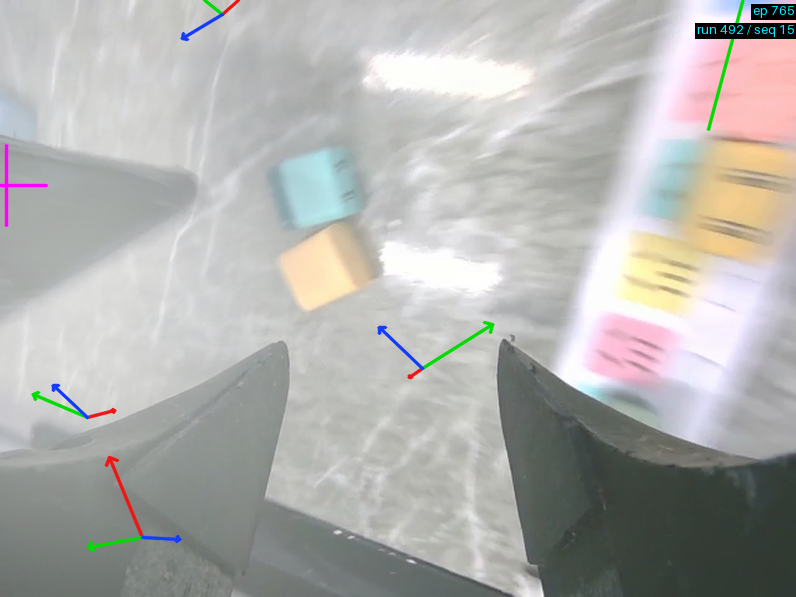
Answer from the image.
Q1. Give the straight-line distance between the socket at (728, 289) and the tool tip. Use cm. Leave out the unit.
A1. 16.7

